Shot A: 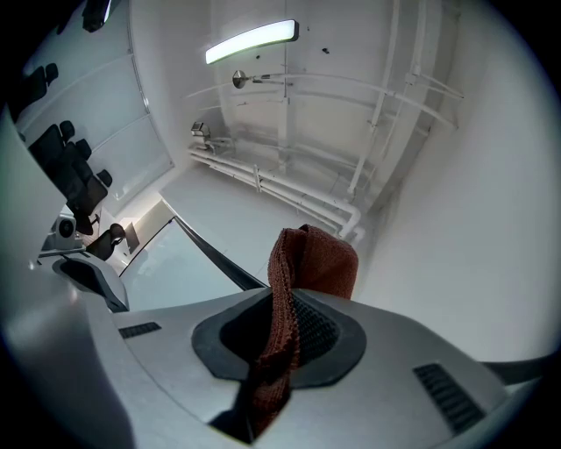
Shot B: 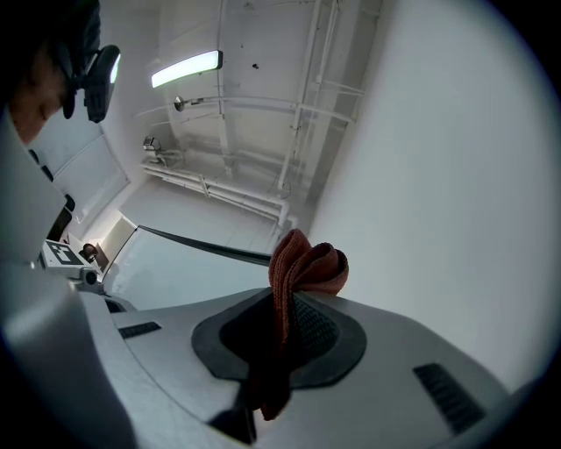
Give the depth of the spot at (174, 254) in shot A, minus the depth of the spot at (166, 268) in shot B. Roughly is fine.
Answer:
4 feet
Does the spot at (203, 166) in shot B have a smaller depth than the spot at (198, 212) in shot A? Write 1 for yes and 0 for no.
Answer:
0
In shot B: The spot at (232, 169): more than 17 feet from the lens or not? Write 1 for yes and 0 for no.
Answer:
0
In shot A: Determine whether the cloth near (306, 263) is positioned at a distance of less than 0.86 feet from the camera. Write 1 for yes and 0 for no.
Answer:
1
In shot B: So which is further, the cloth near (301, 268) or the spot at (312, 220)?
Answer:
the spot at (312, 220)
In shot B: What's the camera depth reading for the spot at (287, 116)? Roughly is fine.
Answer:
5 feet
